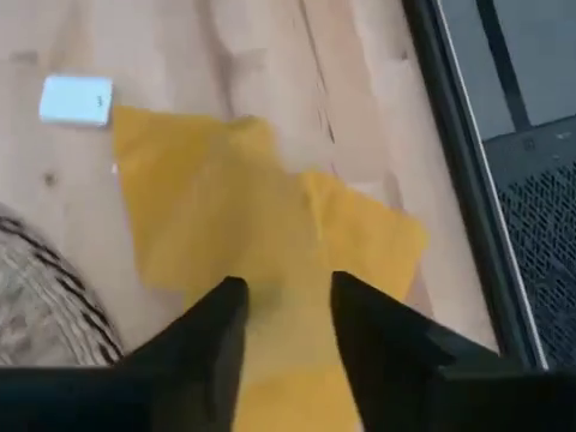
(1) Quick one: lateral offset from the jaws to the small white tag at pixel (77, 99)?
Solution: Close to 13.7 cm left.
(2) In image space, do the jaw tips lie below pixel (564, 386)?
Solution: No.
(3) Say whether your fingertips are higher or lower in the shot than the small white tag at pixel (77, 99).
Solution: In the shot, the fingertips appear lower than the small white tag at pixel (77, 99).
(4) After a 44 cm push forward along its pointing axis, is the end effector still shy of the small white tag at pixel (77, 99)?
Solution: No
